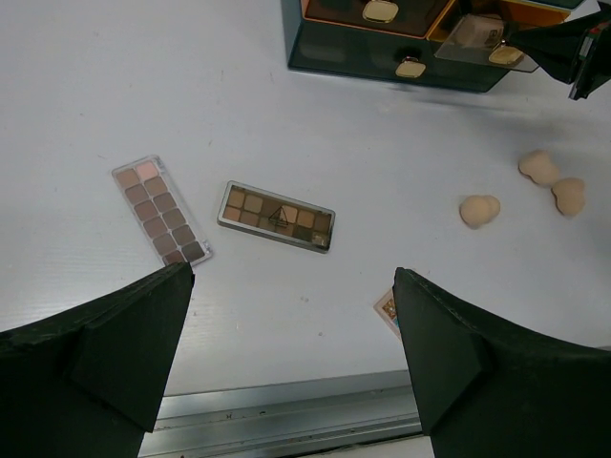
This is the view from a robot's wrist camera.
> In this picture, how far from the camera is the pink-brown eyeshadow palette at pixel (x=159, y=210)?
15.5 in.
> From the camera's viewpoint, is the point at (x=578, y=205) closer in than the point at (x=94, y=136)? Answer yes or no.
No.
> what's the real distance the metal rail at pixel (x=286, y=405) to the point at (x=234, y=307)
4.4 in.
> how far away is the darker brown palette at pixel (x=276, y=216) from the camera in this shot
16.7 in.
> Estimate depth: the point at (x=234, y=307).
15.2 in.
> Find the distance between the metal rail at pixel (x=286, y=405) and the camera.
14.6 in.
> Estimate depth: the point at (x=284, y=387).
14.8 in.
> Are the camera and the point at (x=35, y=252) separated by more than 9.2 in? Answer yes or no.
Yes.
